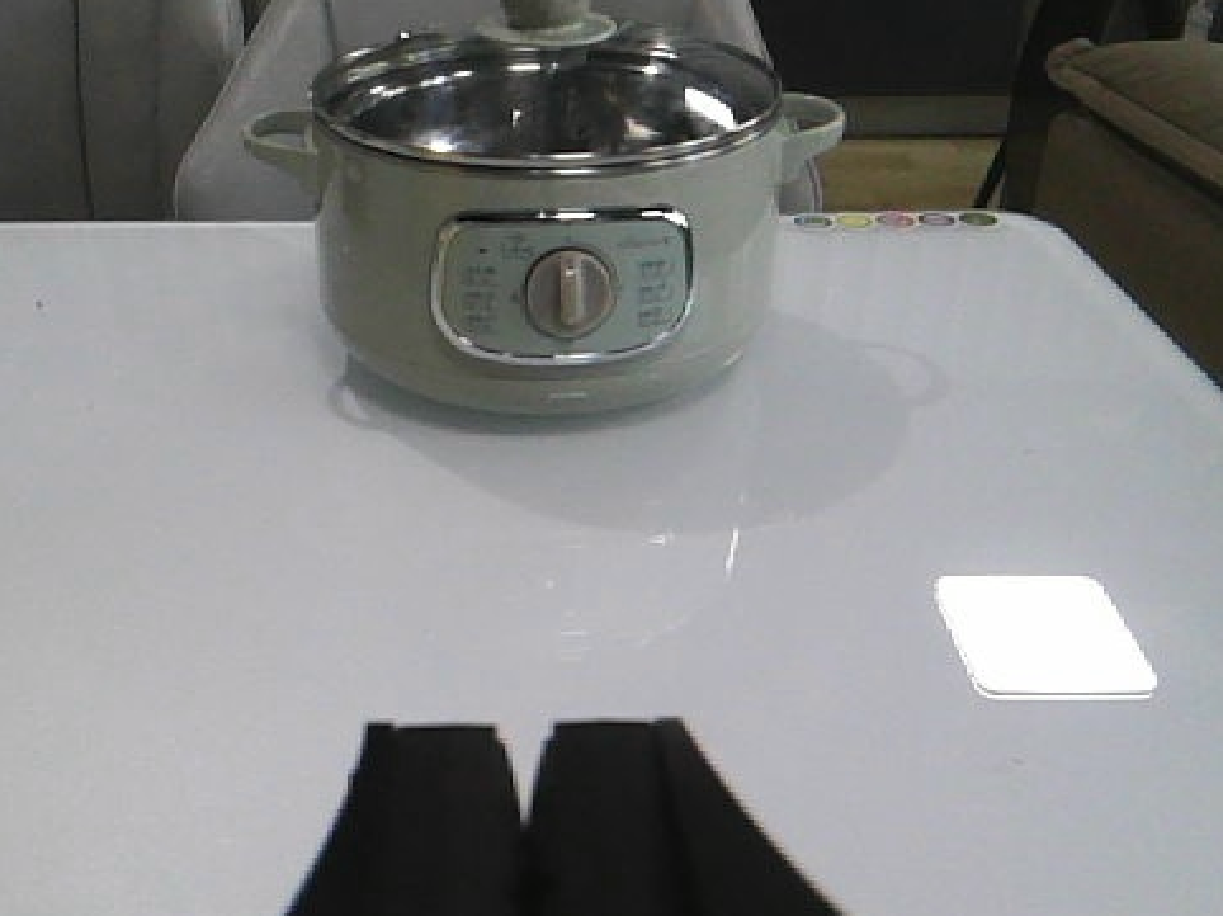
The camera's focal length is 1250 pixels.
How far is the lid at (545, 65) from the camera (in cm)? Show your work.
Actual size ~ 22.7 cm
Edge pixels: (331, 65), (767, 65)
Size in the image = 767 - 331 = 436 px
Depth = focal length * actual size / size in the image = 1250 * 22.7 / 436 = 65.1 cm
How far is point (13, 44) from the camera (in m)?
1.428
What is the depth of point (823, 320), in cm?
73.5
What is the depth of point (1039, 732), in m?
0.449
